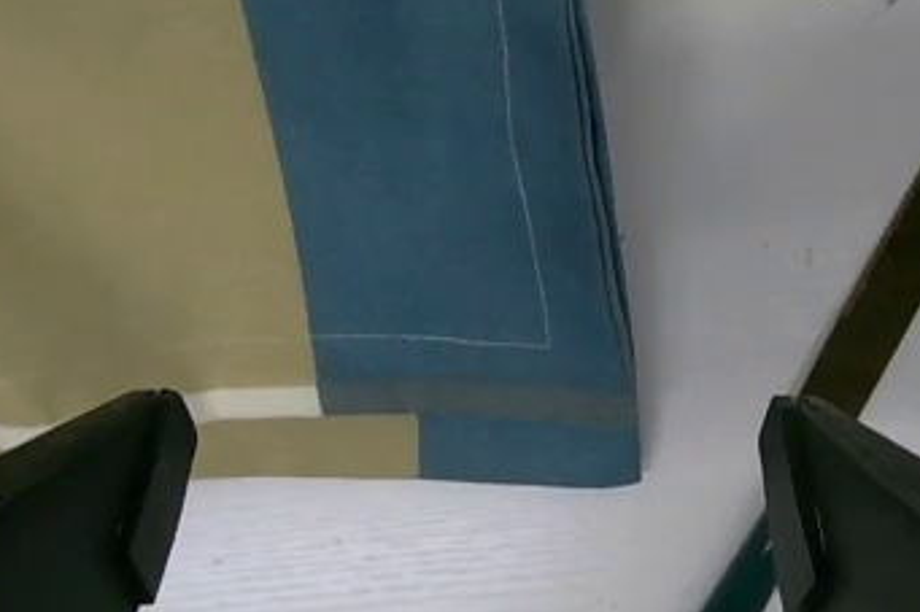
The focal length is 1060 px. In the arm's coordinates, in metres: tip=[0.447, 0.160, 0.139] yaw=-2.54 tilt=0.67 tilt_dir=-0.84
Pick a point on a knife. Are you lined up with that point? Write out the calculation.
Knife: pixel (870, 330)
Going straight down, the gripper lands at: (537, 271)
Gap right in the picture: about 0.081 m
Gap up in the picture: about -0.016 m
Picture right, in the arm's axes = (cos(yaw), sin(yaw)) = (cos(-2.54), sin(-2.54)) = (-0.824, -0.566)
Picture up, in the arm's axes = (-sin(yaw), cos(yaw)) = (0.566, -0.824)
Move = gap right * picture right + gap up * picture up = 0.081 * (-0.824, -0.566) + (-0.016) * (0.566, -0.824) = (-0.076, -0.033) m
Target = tip + move = (0.447, 0.160) + (-0.076, -0.033) = (0.371, 0.127) m
Length of the move = sqrt((-0.076)^2 + (-0.033)^2) = 0.083 m
Lined up (within 0.02 m)? 0.083 >= 0.02, so no
